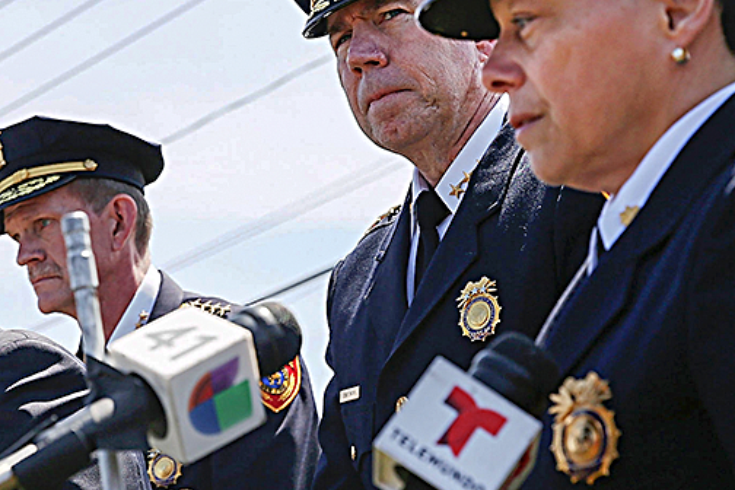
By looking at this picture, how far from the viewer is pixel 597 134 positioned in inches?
95.2

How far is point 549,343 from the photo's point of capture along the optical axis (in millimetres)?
2429

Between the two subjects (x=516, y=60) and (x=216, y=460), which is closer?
(x=516, y=60)

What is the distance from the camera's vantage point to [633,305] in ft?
7.66

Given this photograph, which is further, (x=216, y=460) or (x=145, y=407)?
(x=216, y=460)

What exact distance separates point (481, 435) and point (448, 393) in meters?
0.06

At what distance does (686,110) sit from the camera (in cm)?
242

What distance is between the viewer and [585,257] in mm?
3144

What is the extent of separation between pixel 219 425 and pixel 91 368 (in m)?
0.17

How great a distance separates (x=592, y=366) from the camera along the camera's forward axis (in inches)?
91.5

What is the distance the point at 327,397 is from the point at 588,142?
4.48 ft

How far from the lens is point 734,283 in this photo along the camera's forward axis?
2.17 metres

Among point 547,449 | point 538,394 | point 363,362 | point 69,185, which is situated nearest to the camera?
point 538,394

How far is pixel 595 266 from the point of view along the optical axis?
2474mm

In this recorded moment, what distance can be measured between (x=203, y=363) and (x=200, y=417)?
0.20 ft

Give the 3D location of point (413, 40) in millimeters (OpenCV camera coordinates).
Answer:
(101, -452, 3855)

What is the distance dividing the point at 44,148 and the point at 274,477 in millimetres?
1750

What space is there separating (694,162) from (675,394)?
34cm

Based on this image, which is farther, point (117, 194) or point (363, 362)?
point (117, 194)

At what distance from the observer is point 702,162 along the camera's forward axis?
7.77 ft

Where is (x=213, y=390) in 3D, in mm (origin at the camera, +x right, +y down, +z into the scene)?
(-178, 168, 2012)

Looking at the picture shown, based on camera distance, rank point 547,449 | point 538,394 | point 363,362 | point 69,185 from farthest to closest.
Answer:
point 69,185 > point 363,362 > point 547,449 > point 538,394

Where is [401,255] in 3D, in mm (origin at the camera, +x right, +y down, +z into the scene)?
(71, 23, 3672)
